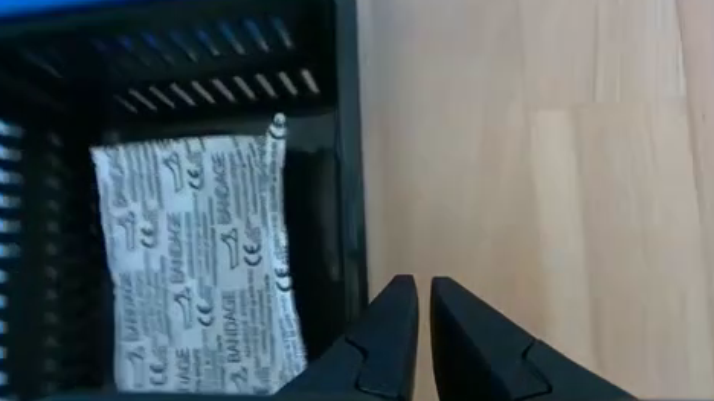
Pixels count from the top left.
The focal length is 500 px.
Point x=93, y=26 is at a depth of 0.120 meters.
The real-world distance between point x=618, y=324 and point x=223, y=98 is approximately 0.136 meters.
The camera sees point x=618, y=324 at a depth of 0.138 meters.
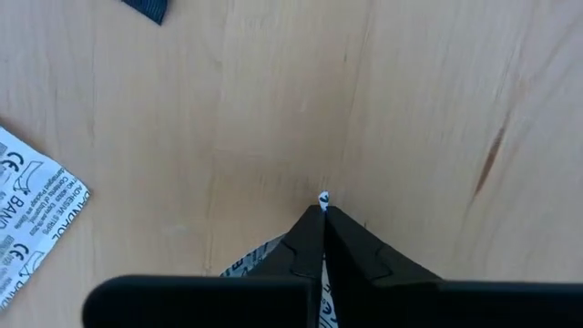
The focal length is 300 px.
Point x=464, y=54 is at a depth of 0.095 meters.
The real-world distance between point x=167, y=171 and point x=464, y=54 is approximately 0.110 meters.
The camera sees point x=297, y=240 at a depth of 0.076 meters.
